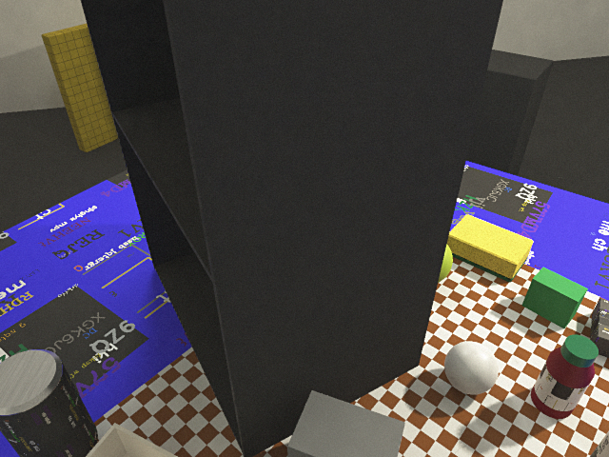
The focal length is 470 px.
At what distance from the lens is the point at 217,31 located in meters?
0.230

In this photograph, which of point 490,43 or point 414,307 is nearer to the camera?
point 490,43

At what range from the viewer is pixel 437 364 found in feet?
1.836

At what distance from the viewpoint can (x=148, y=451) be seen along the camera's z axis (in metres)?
0.442

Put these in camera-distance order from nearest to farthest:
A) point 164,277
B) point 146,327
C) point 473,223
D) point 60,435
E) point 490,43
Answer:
point 490,43 → point 60,435 → point 146,327 → point 164,277 → point 473,223

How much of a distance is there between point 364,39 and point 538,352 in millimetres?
467

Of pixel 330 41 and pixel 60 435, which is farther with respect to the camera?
pixel 60 435

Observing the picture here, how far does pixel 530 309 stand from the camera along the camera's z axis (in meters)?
0.625

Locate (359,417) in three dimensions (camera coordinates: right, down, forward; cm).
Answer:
(4.9, 16.9, 42.1)

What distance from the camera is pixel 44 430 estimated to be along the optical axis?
410 mm

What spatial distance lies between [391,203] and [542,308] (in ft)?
1.191

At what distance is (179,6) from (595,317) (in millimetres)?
610

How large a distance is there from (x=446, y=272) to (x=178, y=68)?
0.497 meters

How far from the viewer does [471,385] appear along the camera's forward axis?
497 mm

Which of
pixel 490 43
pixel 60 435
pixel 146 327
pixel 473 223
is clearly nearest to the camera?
pixel 490 43

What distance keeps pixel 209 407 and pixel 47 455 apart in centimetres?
15.8

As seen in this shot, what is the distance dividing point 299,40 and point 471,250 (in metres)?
0.511

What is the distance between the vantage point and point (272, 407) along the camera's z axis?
44.3cm

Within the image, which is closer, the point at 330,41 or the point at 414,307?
the point at 330,41

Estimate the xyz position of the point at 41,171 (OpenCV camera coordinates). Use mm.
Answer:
(-1346, -290, 2408)

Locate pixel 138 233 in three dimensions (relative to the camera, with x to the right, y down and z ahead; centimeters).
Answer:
(-26.9, 0.8, 76.2)

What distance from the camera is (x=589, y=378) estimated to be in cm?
46.4

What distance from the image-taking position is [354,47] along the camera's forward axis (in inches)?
10.81
